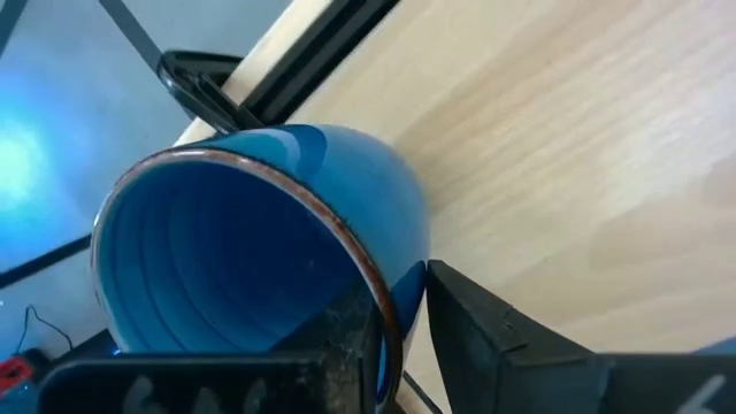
### Do I correct left or right to get aligned with the cup at pixel [276, 276]? Use a full sentence.
With the gripper as reference, the cup at pixel [276, 276] sits to the left.

### How far ahead, along the approach direction, is the cup at pixel [276, 276] from the gripper fingers? Use a full sentence.
The cup at pixel [276, 276] lies ahead of the gripper tips, along the gripper axis, by 0.034 m.

